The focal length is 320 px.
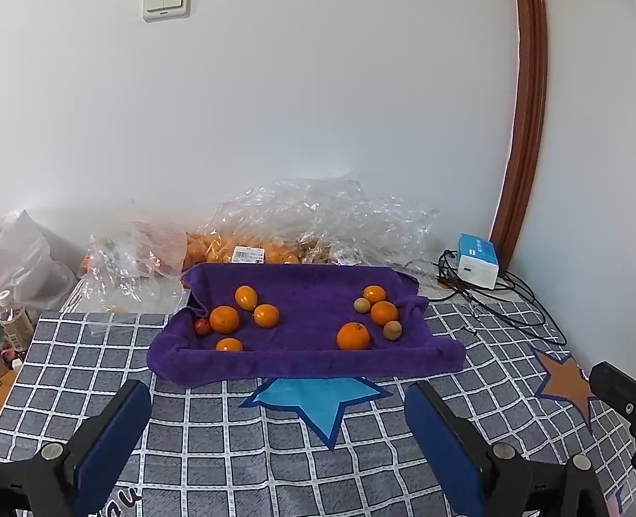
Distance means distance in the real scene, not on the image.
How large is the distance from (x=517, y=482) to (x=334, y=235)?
0.567 m

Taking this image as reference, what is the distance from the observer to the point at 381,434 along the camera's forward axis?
302 mm

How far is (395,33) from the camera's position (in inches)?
20.71

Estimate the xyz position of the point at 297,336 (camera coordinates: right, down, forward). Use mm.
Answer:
(-26, 104, 423)

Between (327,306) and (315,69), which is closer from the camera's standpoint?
(327,306)

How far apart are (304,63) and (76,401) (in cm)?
65.0

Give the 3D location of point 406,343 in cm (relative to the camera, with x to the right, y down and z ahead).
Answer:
(12.7, 11.8, 43.2)

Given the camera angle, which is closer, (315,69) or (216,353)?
(216,353)

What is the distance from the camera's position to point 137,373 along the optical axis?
1.063ft

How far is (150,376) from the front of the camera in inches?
12.55

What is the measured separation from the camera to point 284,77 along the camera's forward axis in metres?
0.537

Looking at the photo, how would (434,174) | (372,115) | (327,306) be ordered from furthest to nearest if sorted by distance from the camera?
(434,174)
(372,115)
(327,306)

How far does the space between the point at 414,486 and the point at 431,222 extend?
1.697 ft

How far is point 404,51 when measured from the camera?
0.548m

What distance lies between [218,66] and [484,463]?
64.1cm

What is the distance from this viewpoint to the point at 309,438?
289mm

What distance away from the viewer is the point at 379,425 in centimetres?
31.4

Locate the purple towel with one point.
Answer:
(304, 333)
